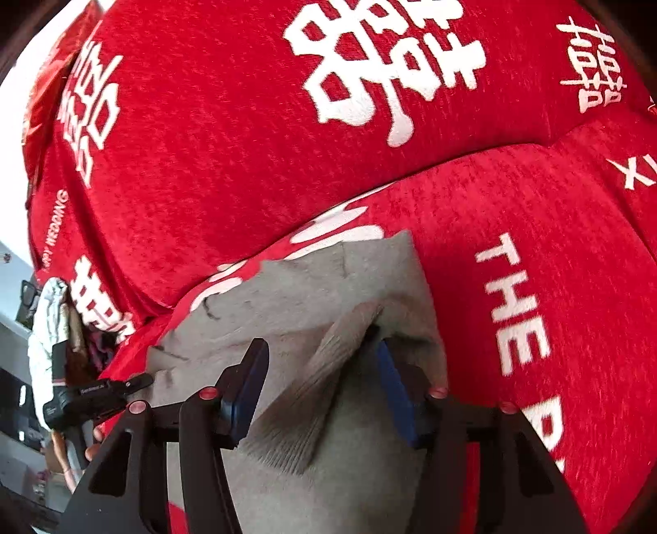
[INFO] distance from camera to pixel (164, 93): 18.2 centimetres
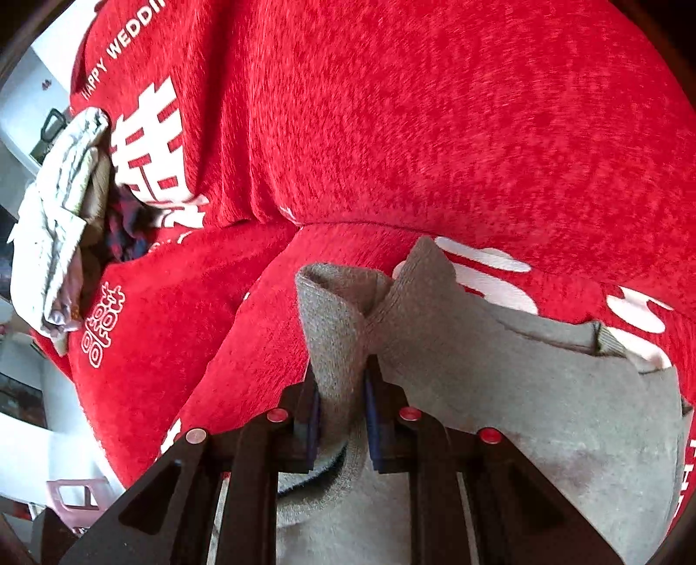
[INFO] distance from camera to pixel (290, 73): 15.0 centimetres
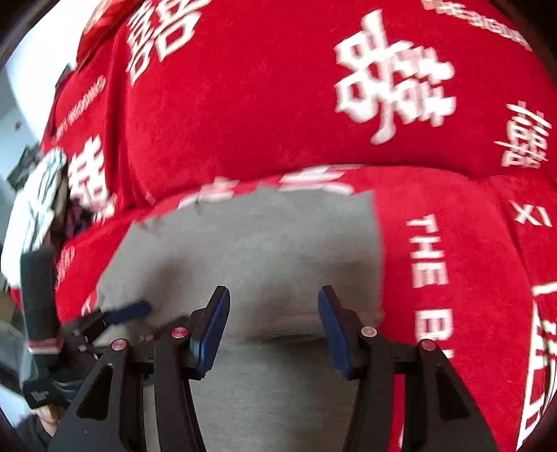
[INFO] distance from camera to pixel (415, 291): 15.7 centimetres
